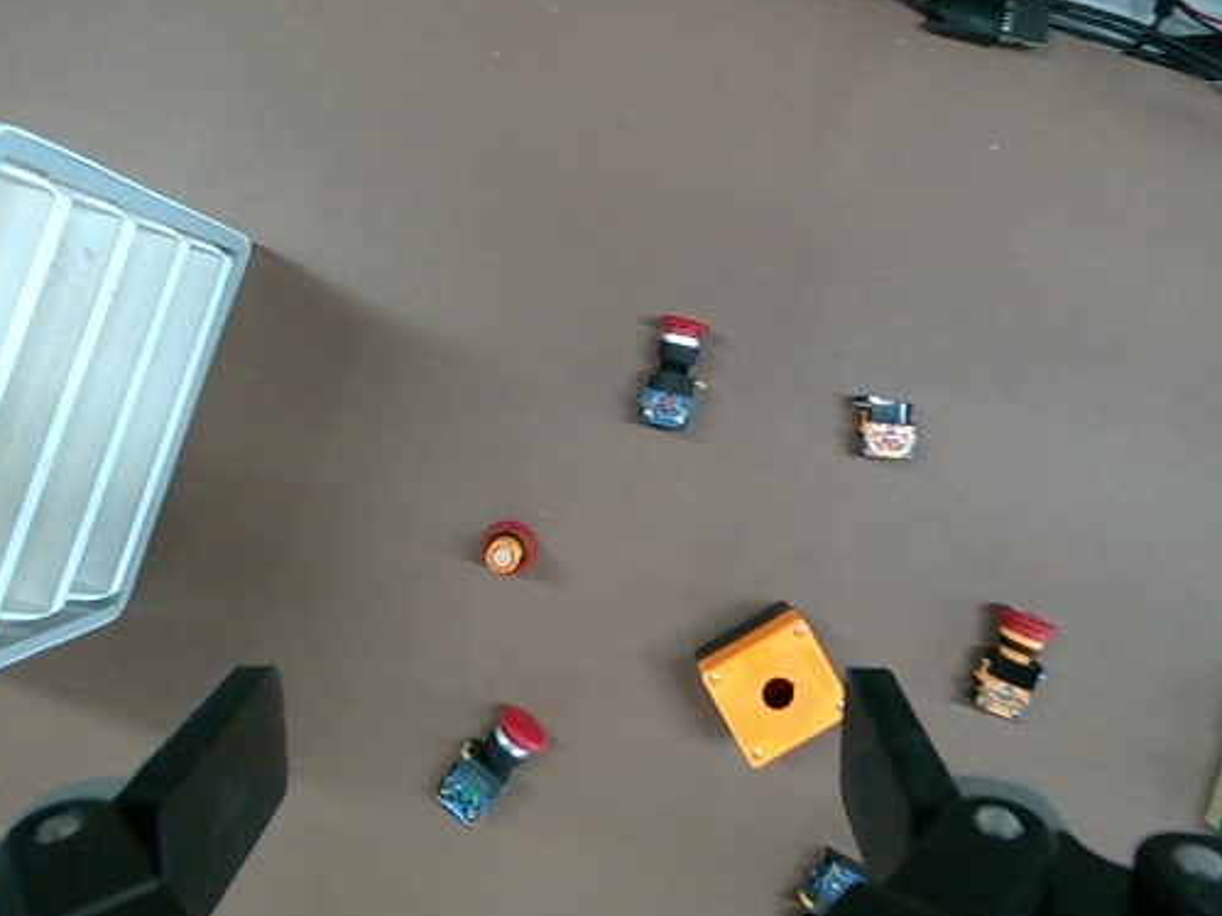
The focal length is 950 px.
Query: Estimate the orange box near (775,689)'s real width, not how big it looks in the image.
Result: 7.9 cm
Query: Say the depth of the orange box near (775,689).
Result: 63.1 cm
